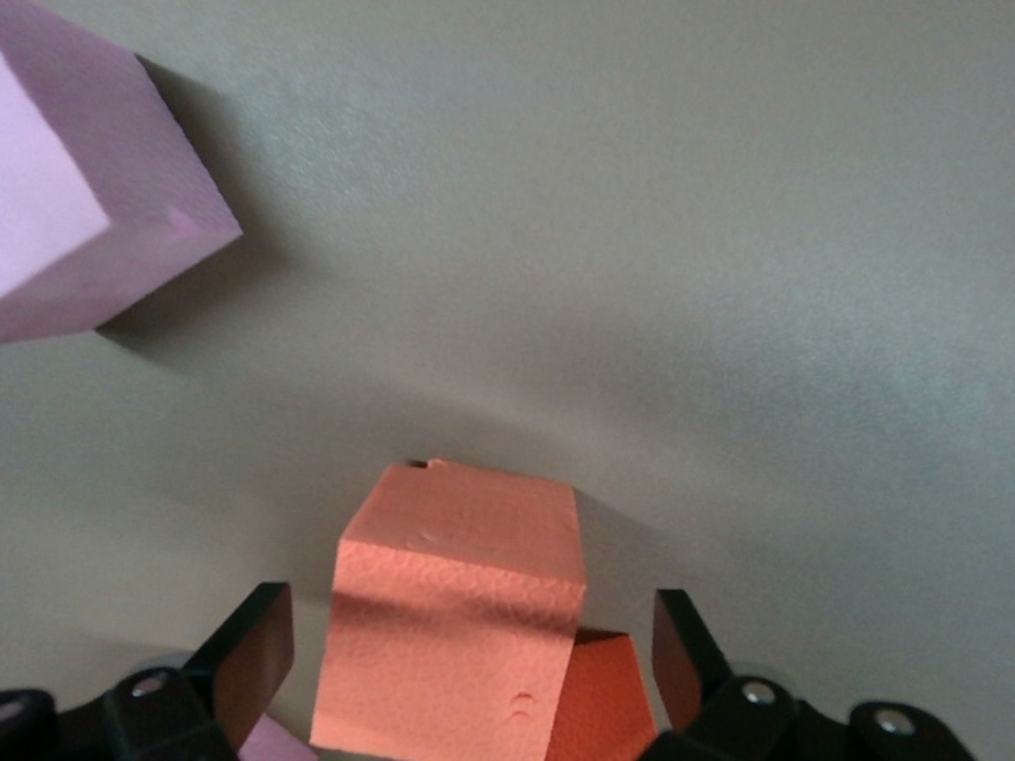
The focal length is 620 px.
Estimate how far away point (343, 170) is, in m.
0.184
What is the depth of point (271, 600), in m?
0.140
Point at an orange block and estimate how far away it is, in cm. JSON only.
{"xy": [605, 714], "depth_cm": 18.4}
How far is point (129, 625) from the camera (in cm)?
21.9
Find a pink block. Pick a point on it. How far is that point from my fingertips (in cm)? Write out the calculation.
Where the fingertips would meet: pixel (473, 619), depth: about 16.4 cm
Pink block: pixel (460, 569), depth: about 14.3 cm
Forward = object depth - fingertip depth = 14.3 - 16.4 = -2.1 cm
Right of the fingertips: about -0.2 cm
Down from the fingertips: about -2.0 cm
Straight-line distance = sqrt(forward^2 + right^2 + down^2) = sqrt((-2.1)^2 + (-0.2)^2 + (-2.0)^2) = 2.9 cm
